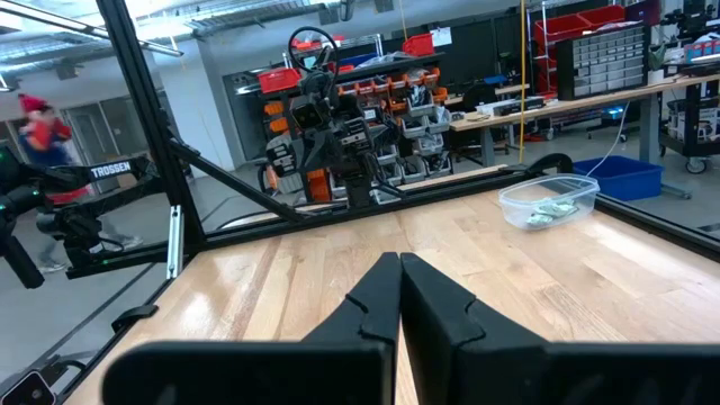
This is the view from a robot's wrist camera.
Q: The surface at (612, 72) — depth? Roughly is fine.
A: 2.3m or so.
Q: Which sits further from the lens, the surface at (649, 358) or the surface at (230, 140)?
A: The surface at (230, 140) is farther.
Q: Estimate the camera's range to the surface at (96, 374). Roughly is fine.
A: The camera is 0.4m from the surface at (96, 374).
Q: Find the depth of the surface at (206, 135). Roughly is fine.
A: Its depth is about 5.0m.
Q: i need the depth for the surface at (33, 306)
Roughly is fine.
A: I'd say 2.9m.
